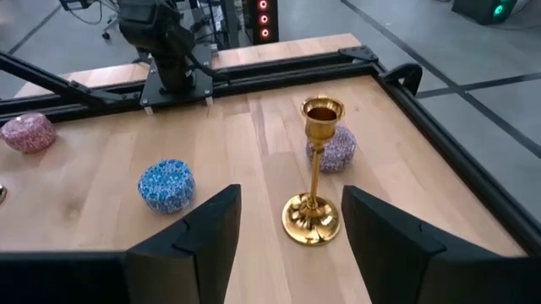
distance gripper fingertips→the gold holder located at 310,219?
0.208 metres
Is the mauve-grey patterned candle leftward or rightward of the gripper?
Right
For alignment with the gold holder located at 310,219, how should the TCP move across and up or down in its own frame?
0.035 metres to the right, 0.124 metres down
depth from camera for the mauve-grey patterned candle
0.335 metres
